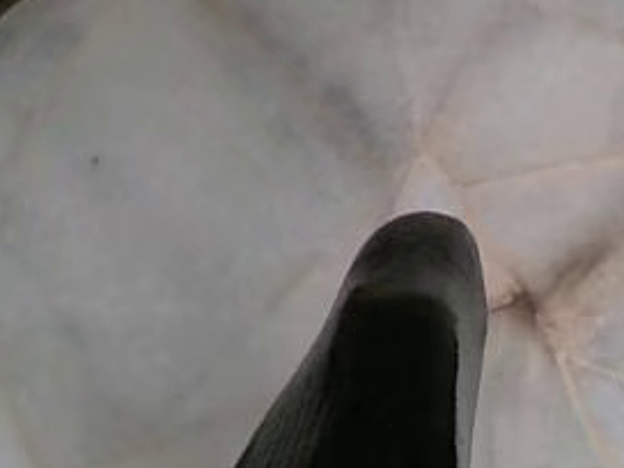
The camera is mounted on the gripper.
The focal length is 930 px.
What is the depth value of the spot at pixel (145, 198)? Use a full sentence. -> In camera coordinates, the spot at pixel (145, 198) has a depth of 77.3 centimeters.
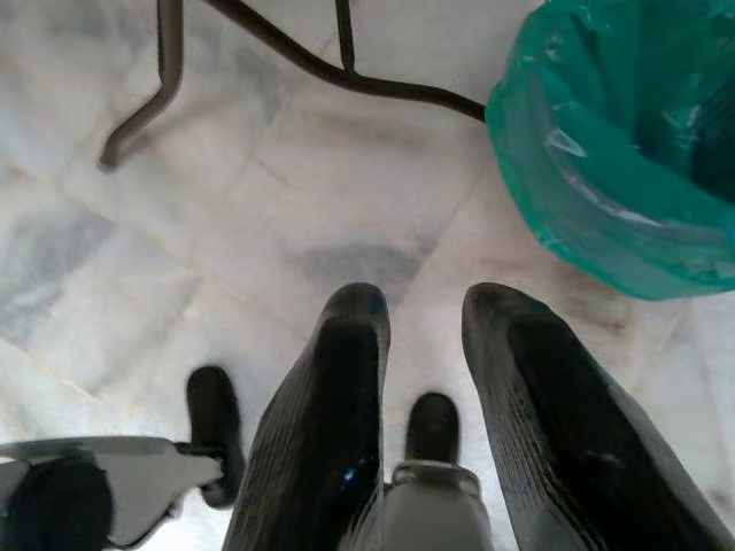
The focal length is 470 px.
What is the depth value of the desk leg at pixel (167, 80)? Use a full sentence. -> In camera coordinates, the desk leg at pixel (167, 80) has a depth of 56.2 centimeters.
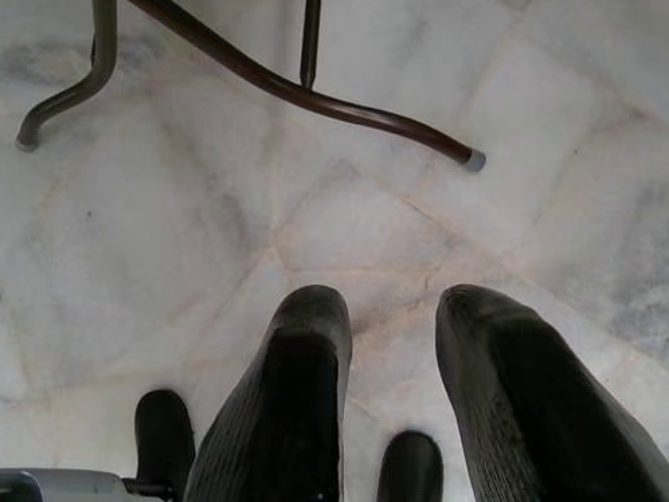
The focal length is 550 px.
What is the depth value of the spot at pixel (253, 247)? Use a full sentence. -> In camera coordinates, the spot at pixel (253, 247) has a depth of 71.3 centimeters.
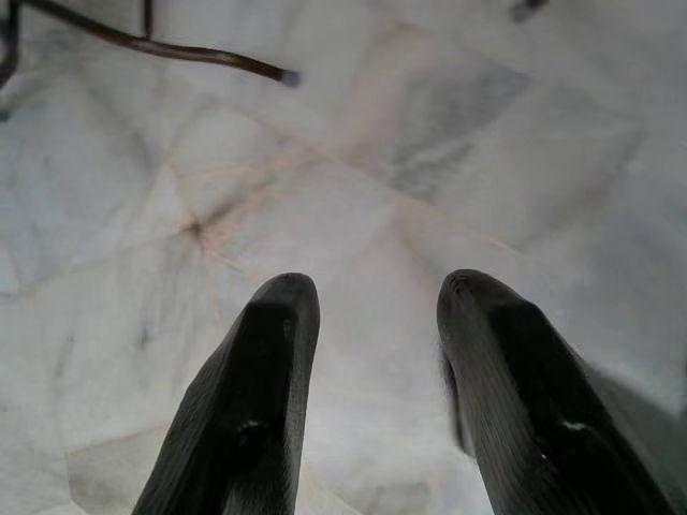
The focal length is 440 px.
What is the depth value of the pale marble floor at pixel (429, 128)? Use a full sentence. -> In camera coordinates, the pale marble floor at pixel (429, 128) has a depth of 73.6 centimeters.
